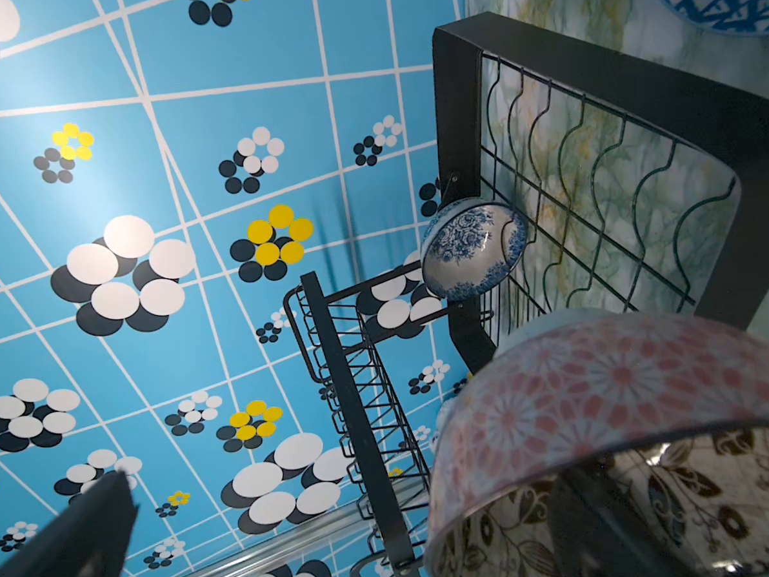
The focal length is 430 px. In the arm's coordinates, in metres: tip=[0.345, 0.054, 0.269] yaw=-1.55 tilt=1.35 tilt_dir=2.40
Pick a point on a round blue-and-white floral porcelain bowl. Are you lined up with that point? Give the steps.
Round blue-and-white floral porcelain bowl: at (473, 245)
Going straight down, the gripper lands at: (330, 496)
Offset right in the picture: about -0.117 m, ignoring height (the point only appears right of the landing spot because of the viewpoint)
Offset up in the picture: about -0.343 m, ignoring height (the point only appears above the landing spot because of the viewpoint)
Picture right, in the arm's axes = (cos(yaw), sin(yaw)) = (cos(-1.55), sin(-1.55)) = (0.021, -1.000)
Picture up, in the arm's axes = (-sin(yaw), cos(yaw)) = (1.000, 0.021)
Move = offset right * picture right + offset up * picture up = -0.117 * (0.021, -1.000) + (-0.343) * (1.000, 0.021) = (-0.345, 0.110) m
Target = tip + move = (0.345, 0.054) + (-0.345, 0.110) = (0.000, 0.164) m
Length of the move = sqrt((-0.345)^2 + 0.110^2) = 0.362 m
Lined up (within 0.02 m)? 0.362 >= 0.02, so no
